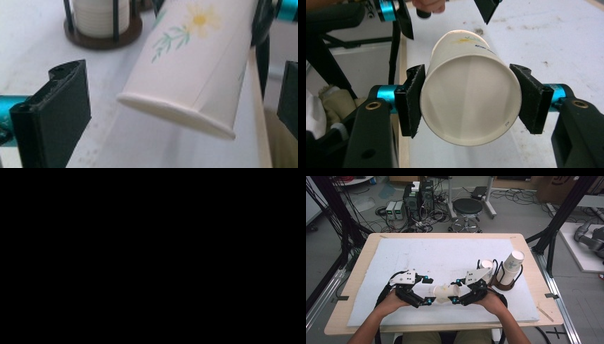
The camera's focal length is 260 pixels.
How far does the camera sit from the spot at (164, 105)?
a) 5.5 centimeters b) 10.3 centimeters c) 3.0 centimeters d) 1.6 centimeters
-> b
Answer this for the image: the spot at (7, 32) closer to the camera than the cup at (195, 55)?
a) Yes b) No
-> b
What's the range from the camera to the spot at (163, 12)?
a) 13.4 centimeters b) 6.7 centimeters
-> a
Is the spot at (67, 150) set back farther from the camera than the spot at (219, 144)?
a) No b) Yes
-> a
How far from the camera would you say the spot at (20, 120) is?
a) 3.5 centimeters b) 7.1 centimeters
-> b
